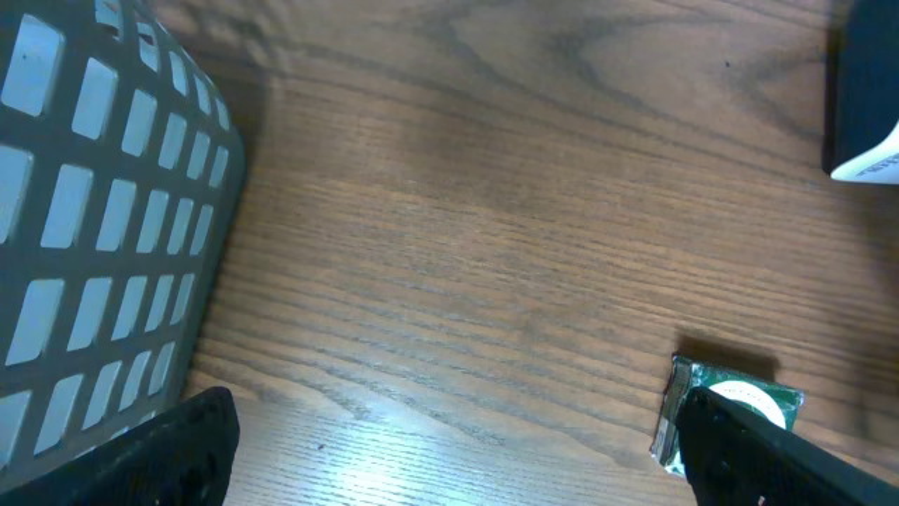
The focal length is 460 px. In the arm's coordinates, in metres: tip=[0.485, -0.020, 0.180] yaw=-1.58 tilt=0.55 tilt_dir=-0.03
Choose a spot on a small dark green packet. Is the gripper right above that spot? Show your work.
Small dark green packet: pixel (773, 399)
Where the gripper would land: (447, 336)
Gap right in the image ≈ 0.178 m
Gap up in the image ≈ -0.030 m
Image right, in the arm's axes = (cos(yaw), sin(yaw)) = (cos(-1.58), sin(-1.58)) = (-0.009, -1.000)
Image up, in the arm's axes = (-sin(yaw), cos(yaw)) = (1.000, -0.009)
Move = gap right × image right + gap up × image up = 0.178 × (-0.009, -1.000) + (-0.030) × (1.000, -0.009) = (-0.032, -0.178) m
New position = tip + move = (0.485, -0.020) + (-0.032, -0.178) = (0.453, -0.198) m
Length of the move = √((-0.032)² + (-0.178)²) = 0.181 m
Lined up (within 0.02 m)? 0.181 ≥ 0.02, so no
